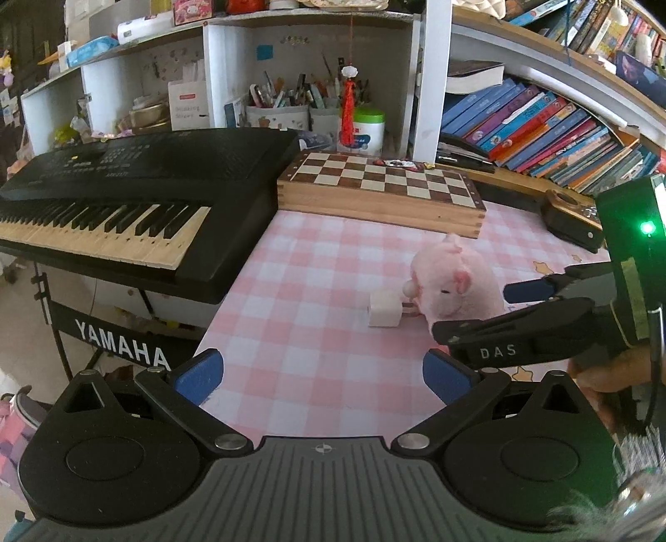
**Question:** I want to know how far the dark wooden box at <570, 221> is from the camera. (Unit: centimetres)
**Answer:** roughly 39.3 cm

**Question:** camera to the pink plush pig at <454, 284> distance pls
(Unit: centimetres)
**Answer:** roughly 20.3 cm

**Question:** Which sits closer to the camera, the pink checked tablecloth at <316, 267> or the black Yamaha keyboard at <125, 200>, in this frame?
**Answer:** the pink checked tablecloth

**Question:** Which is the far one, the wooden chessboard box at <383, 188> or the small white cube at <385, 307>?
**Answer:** the wooden chessboard box

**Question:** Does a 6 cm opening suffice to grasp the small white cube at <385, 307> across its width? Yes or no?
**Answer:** yes

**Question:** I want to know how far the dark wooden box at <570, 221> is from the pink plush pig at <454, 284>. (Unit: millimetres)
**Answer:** roughly 390 mm

